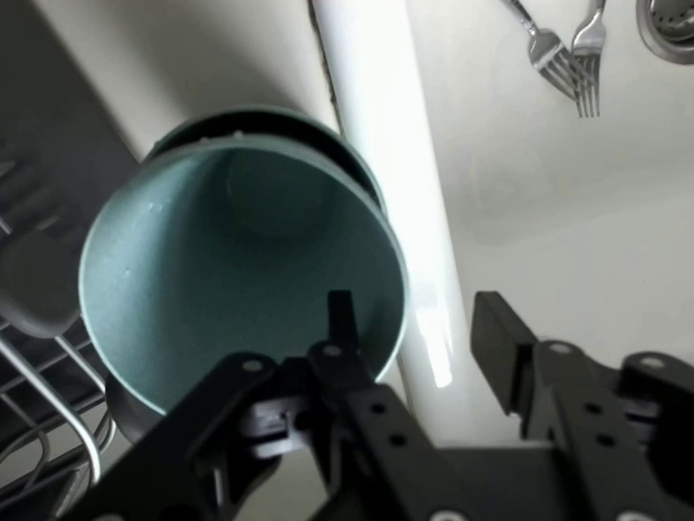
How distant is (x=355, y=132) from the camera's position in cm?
28.4

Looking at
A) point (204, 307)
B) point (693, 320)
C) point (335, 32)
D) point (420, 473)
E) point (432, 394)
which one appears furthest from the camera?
point (693, 320)

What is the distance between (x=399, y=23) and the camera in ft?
0.869

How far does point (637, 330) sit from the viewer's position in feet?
1.575

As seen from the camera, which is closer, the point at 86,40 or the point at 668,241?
the point at 86,40

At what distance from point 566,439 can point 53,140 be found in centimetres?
26.6

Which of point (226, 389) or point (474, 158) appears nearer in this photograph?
point (226, 389)

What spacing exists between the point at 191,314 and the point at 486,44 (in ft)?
1.216

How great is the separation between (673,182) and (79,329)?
0.506 meters

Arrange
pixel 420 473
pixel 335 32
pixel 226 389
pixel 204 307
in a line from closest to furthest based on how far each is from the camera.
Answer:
1. pixel 420 473
2. pixel 226 389
3. pixel 204 307
4. pixel 335 32

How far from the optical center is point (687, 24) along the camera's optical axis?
0.479 metres

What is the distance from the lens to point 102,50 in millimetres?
265

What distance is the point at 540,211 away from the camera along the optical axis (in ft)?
1.636

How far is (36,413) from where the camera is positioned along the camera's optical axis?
0.973 ft

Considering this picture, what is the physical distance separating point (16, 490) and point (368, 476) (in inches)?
10.93

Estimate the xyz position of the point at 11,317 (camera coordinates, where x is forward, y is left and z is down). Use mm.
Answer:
(167, 109, 19)

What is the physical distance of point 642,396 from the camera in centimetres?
11.8

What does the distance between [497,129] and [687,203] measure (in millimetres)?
190

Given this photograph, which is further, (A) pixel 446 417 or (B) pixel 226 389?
(A) pixel 446 417

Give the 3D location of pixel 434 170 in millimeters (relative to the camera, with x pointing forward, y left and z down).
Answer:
(298, -48, -50)

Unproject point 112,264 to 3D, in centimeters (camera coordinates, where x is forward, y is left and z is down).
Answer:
(14.5, 6.6, 0.1)

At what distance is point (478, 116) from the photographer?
18.45 inches

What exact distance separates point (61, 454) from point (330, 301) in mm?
242
